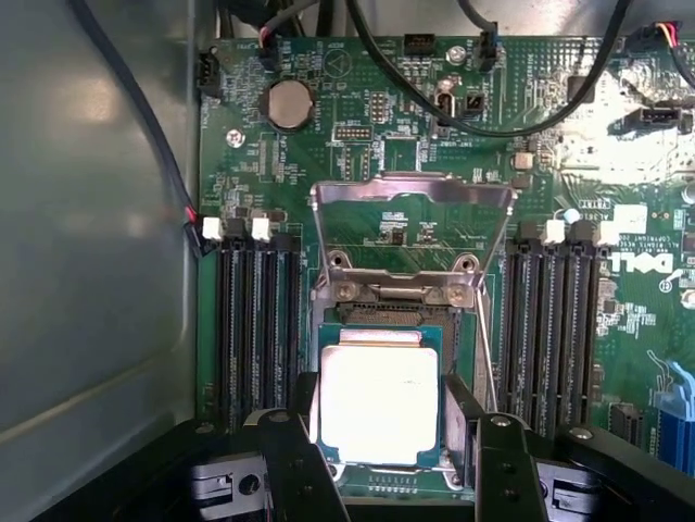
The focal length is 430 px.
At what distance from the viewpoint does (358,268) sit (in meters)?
0.186

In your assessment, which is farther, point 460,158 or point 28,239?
point 460,158

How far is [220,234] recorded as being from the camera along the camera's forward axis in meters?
0.174

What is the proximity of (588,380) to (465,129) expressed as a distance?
0.115 metres

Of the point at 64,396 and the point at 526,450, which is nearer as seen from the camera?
the point at 526,450

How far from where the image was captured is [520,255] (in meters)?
0.175

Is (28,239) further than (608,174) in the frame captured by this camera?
No

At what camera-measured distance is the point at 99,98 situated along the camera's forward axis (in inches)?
4.92

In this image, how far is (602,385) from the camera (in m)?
0.180

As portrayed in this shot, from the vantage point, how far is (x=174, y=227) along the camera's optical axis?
176 mm

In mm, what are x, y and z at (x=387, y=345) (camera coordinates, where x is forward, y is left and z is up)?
(146, -14, -27)

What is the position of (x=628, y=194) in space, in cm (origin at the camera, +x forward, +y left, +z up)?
(17.6, -11.7, 3.0)

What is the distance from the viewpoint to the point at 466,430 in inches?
4.45

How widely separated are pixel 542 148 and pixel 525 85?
0.027 metres

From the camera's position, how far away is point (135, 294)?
0.149 metres

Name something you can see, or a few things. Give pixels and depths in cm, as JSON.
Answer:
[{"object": "cpu", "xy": [377, 419], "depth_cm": 14.2}]

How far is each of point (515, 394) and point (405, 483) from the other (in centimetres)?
6.2

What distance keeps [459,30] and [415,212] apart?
86 mm
